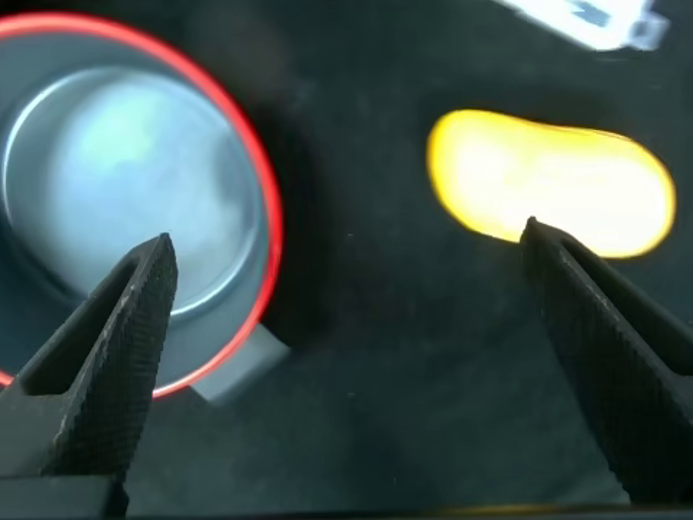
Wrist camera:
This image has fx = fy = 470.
From the camera's viewpoint, the closer of the point at [32, 68] and the point at [345, 244] is the point at [32, 68].
Measured point to point, the point at [64, 123] and the point at [80, 175] are 2.5cm apart.
Weighing the point at [80, 175] against the point at [172, 409] for camera distance, the nearer is the point at [80, 175].
From the viewpoint of this photo, the point at [246, 473] is 27.8cm away.
